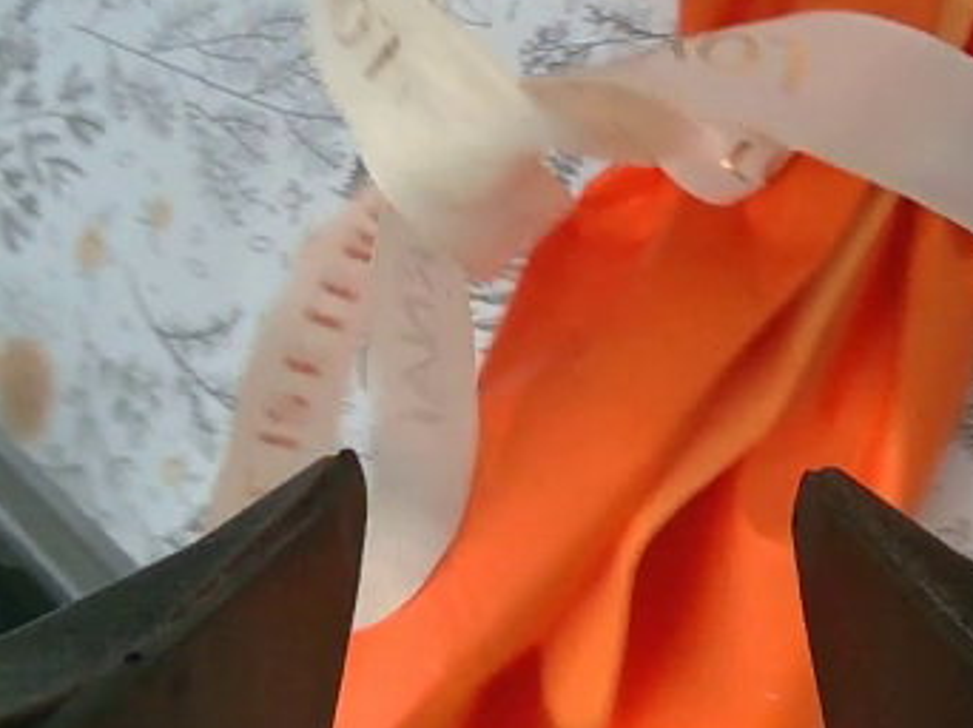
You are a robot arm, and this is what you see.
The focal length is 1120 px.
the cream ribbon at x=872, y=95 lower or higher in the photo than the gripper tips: Higher
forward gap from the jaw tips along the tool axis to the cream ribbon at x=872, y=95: 6.1 centimetres
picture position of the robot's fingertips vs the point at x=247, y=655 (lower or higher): Higher
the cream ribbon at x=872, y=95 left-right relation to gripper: Right
